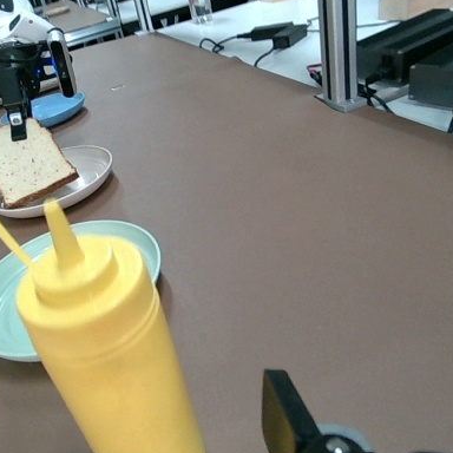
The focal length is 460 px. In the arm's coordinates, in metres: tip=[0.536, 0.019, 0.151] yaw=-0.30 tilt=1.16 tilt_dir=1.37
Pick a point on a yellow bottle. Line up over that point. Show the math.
Yellow bottle: pixel (113, 378)
Going straight down, the gripper lands: below the image
Error right in the image: about -0.018 m
Error up in the image: about 0.027 m
Image right, in the arm's axes = (cos(yaw), sin(yaw)) = (cos(-0.30), sin(-0.30)) = (0.955, -0.296)
Image up, in the arm's axes = (-sin(yaw), cos(yaw)) = (0.296, 0.955)
Move = error right * image right + error up * image up = -0.018 * (0.955, -0.296) + 0.027 * (0.296, 0.955) = (-0.009, 0.031) m
Goal = tip + move = (0.536, 0.019) + (-0.009, 0.031) = (0.527, 0.050) m
Length of the move = sqrt((-0.009)^2 + 0.031^2) = 0.032 m
Lined up to begin with (within 0.02 m)? 0.032 >= 0.02, so no
